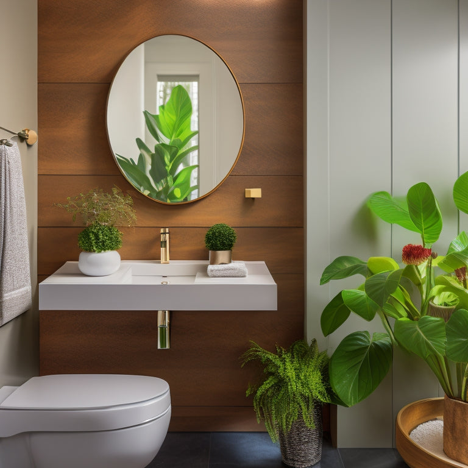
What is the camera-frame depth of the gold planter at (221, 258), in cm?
186.4
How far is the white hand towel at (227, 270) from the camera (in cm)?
175.0
